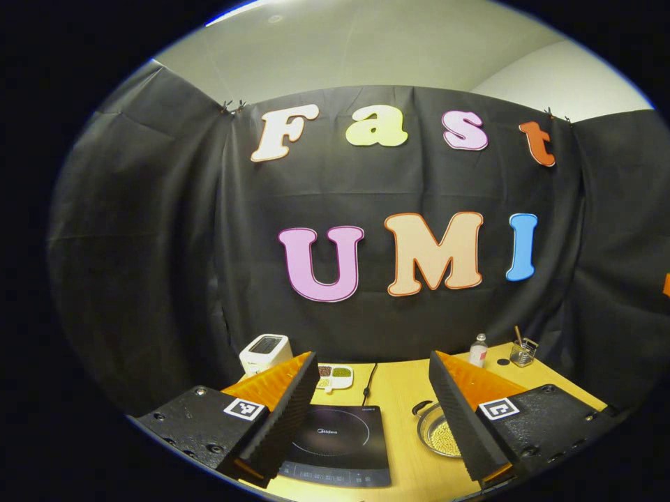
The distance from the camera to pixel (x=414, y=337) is 70 centimetres.
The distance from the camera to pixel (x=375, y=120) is 69 centimetres.
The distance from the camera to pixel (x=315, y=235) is 71 centimetres.
